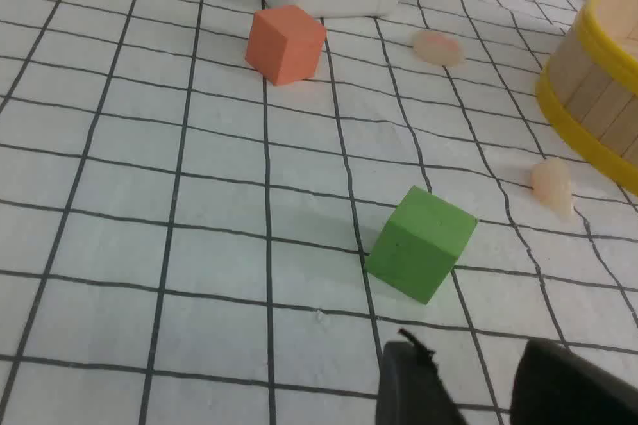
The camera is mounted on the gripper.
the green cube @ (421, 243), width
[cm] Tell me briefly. About 3.4 centimetres across.
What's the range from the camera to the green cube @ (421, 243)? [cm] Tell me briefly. Its depth is about 25.5 centimetres.
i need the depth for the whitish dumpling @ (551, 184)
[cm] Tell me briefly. It's roughly 36.5 centimetres from the lens.
